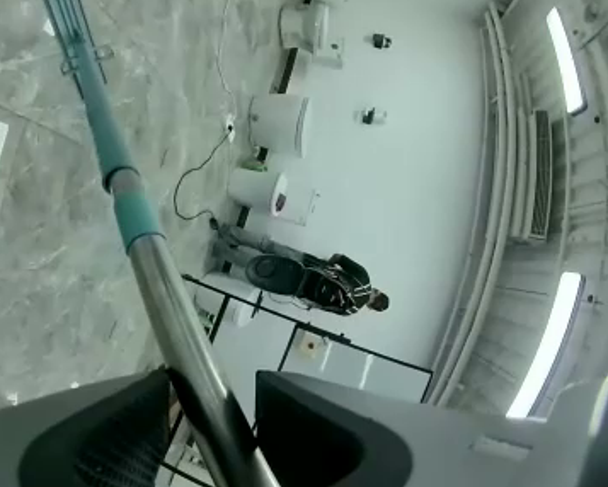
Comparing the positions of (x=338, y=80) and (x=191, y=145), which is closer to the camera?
(x=191, y=145)

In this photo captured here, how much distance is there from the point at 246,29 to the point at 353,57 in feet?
6.44

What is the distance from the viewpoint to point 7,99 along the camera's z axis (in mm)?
269

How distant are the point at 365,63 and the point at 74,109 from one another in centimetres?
335.1

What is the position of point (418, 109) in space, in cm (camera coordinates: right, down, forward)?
(138.5, -150.2, 290.2)

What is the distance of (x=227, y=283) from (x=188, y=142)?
129.6 cm

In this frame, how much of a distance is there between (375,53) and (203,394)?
3.85 meters

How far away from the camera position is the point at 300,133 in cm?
207.8

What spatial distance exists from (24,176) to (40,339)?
0.56 metres

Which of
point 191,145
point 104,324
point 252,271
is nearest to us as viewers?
point 104,324

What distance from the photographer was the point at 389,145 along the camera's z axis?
287.3cm

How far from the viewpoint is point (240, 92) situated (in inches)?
66.75

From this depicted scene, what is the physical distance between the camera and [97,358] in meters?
0.86

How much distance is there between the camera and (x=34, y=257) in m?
0.45

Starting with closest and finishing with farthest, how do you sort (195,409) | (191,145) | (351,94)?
(195,409), (191,145), (351,94)

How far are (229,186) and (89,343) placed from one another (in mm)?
1602

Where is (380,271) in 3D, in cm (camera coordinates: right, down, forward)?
(81.2, 28.9, 282.4)

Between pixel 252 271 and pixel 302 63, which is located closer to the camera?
pixel 252 271

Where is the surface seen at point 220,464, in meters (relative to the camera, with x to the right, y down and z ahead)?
(-0.024, 0.082, 0.074)

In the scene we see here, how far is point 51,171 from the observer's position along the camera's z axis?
452 mm

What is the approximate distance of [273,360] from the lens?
259.2 centimetres

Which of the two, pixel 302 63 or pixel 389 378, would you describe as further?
pixel 302 63

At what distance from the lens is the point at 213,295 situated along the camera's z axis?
2027 mm
